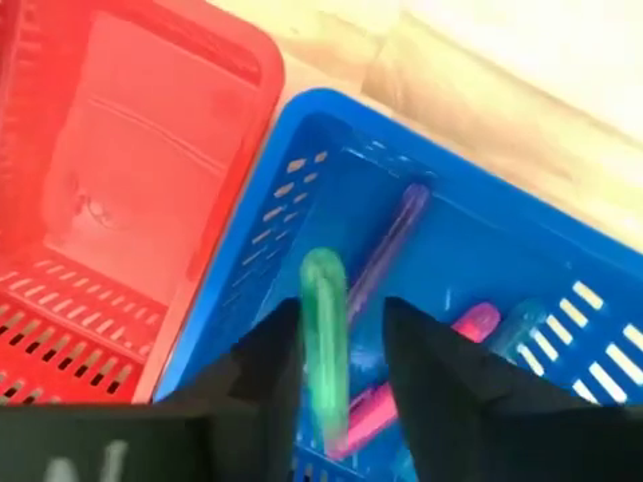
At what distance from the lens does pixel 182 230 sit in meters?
0.160

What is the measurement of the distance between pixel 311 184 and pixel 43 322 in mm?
128

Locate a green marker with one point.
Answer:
(322, 335)

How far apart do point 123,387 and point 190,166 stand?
0.304ft

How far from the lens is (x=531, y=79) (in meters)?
0.132

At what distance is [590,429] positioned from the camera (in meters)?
0.041

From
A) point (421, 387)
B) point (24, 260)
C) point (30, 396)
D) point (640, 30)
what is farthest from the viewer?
point (24, 260)

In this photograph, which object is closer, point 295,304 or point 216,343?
point 295,304

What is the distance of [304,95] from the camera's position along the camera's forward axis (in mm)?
88

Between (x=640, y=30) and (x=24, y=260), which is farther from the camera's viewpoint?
(x=24, y=260)

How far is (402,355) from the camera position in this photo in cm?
9.1

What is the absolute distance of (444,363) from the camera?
0.234 feet

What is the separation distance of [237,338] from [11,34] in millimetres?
129

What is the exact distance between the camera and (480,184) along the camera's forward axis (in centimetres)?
8.8

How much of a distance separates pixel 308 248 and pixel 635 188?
10.7cm

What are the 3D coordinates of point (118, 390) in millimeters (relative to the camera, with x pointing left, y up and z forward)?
(81, -59, 168)

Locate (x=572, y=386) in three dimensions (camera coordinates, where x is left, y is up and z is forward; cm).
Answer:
(-7.7, -4.5, 13.5)

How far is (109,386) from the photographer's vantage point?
6.58 inches
